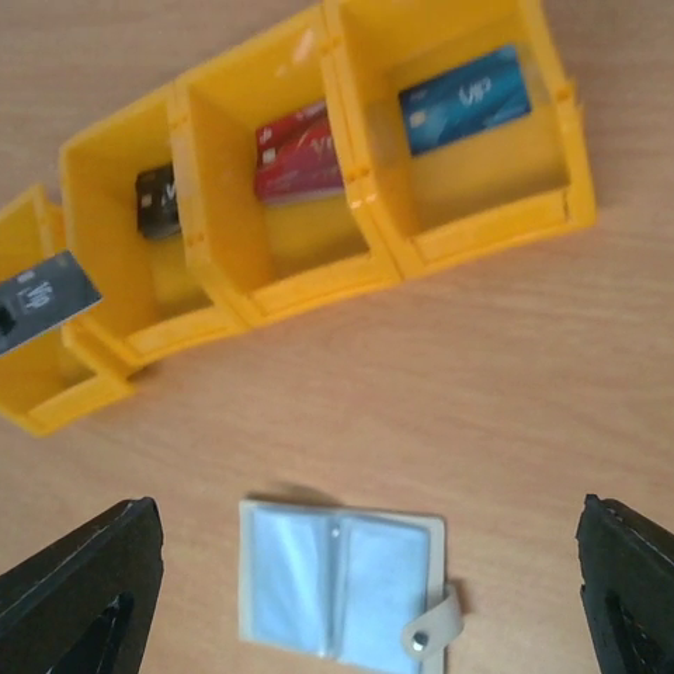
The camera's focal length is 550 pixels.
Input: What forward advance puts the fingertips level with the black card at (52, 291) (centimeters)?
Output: 19.2 cm.
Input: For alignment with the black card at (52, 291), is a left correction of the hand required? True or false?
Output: True.
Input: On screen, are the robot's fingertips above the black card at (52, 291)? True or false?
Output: False.
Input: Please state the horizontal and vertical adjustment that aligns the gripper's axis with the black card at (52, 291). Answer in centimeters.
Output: 16.4 cm to the left, then 3.2 cm down.
